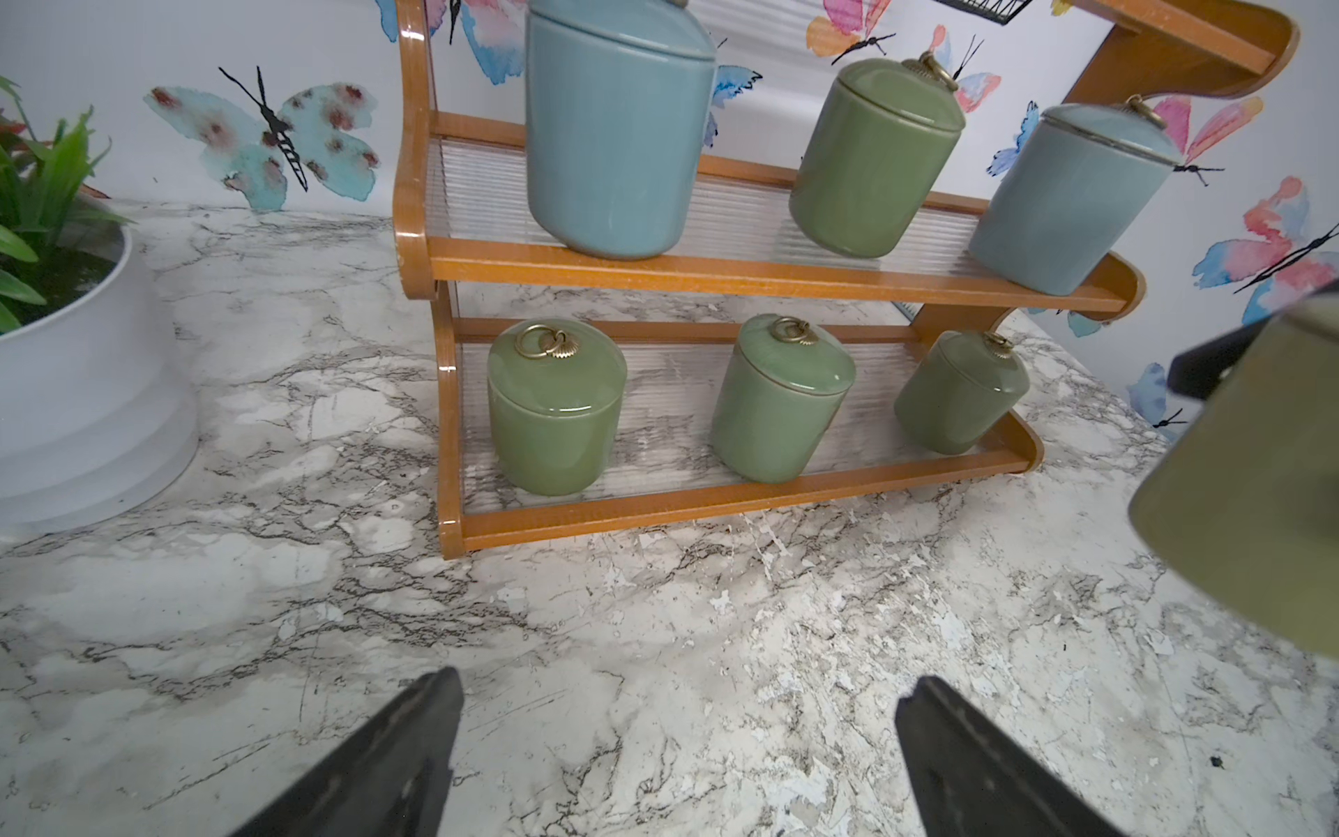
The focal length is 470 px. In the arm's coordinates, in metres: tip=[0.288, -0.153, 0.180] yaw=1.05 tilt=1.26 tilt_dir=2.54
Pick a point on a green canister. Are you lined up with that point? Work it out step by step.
Green canister: pixel (788, 381)
Spot straight below the gripper: (587, 819)
Error right in the image ≈ 0.085 m
Error up in the image ≈ 0.183 m
Image right, in the arm's axes = (cos(yaw), sin(yaw)) = (cos(1.05), sin(1.05)) = (0.498, 0.867)
Image up, in the arm's axes = (-sin(yaw), cos(yaw)) = (-0.867, 0.498)
Move = error right × image right + error up × image up = 0.085 × (0.498, 0.867) + 0.183 × (-0.867, 0.498) = (-0.116, 0.165) m
New position = tip + move = (0.288, -0.153) + (-0.116, 0.165) = (0.172, 0.012) m
Distance to move = √((-0.116)² + 0.165²) = 0.202 m
Lined up (within 0.02 m)? 0.202 ≥ 0.02, so no
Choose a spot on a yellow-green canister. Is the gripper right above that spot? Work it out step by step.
Yellow-green canister: pixel (890, 126)
Spot straight below the gripper: (587, 819)
Error right in the image ≈ 0.099 m
Error up in the image ≈ 0.237 m
Image right, in the arm's axes = (cos(yaw), sin(yaw)) = (cos(1.05), sin(1.05)) = (0.498, 0.867)
Image up, in the arm's axes = (-sin(yaw), cos(yaw)) = (-0.867, 0.498)
Move = error right × image right + error up × image up = 0.099 × (0.498, 0.867) + 0.237 × (-0.867, 0.498) = (-0.156, 0.204) m
New position = tip + move = (0.288, -0.153) + (-0.156, 0.204) = (0.132, 0.051) m
Distance to move = √((-0.156)² + 0.204²) = 0.257 m
Lined up (within 0.02 m)? 0.257 ≥ 0.02, so no
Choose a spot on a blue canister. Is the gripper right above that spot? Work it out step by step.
Blue canister: pixel (621, 59)
Spot straight below the gripper: (587, 819)
Error right in the image ≈ -0.034 m (as if seen from straight overhead; perspective puts the point's pixel right of the landing spot)
Error up in the image ≈ 0.165 m
Image right, in the arm's axes = (cos(yaw), sin(yaw)) = (cos(1.05), sin(1.05)) = (0.498, 0.867)
Image up, in the arm's axes = (-sin(yaw), cos(yaw)) = (-0.867, 0.498)
Move = error right × image right + error up × image up = -0.034 × (0.498, 0.867) + 0.165 × (-0.867, 0.498) = (-0.160, 0.053) m
New position = tip + move = (0.288, -0.153) + (-0.160, 0.053) = (0.128, -0.100) m
Distance to move = √((-0.160)² + 0.053²) = 0.169 m
Lined up (within 0.02 m)? 0.169 ≥ 0.02, so no
